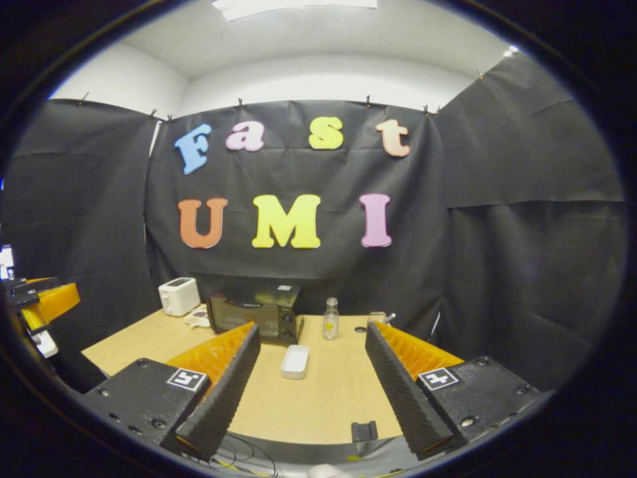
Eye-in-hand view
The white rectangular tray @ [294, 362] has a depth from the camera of 21.4in.
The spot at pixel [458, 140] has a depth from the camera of 33.6in.
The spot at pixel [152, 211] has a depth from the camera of 39.9in.
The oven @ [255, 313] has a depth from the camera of 26.7in.
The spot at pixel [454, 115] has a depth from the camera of 32.3in.
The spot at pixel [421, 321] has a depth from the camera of 42.1in.
